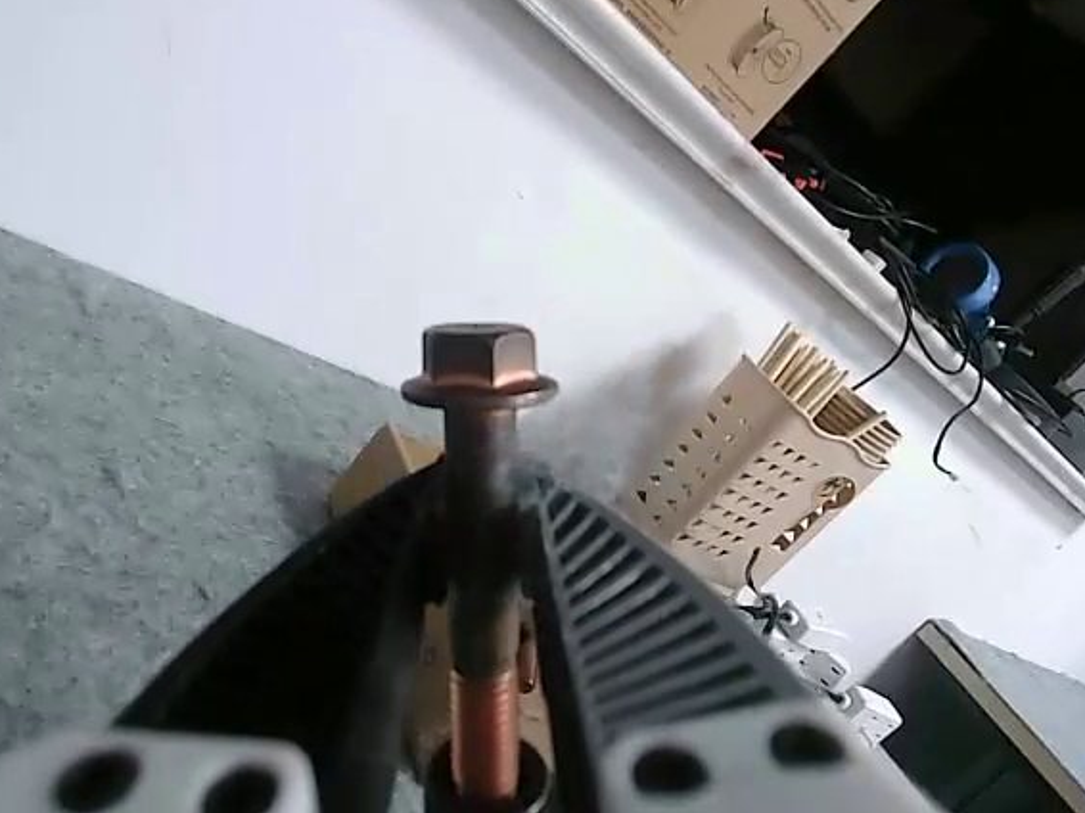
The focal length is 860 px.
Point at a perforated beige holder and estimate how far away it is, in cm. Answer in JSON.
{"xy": [783, 445], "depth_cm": 56.1}
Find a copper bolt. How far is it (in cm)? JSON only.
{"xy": [484, 704], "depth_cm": 11.7}
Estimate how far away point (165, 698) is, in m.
0.084
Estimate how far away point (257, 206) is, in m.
0.456
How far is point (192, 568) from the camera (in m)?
0.313
